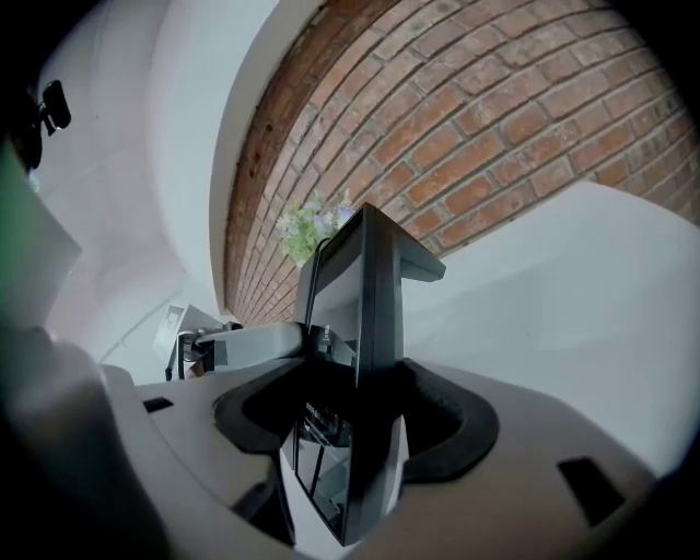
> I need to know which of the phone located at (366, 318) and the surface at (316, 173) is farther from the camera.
the surface at (316, 173)
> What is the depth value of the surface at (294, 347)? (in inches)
4.2 in
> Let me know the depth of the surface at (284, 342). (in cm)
10.4 cm
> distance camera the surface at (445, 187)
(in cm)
29.9 cm
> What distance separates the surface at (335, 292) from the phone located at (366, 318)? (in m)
0.033 m
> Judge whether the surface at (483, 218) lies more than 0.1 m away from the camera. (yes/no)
yes
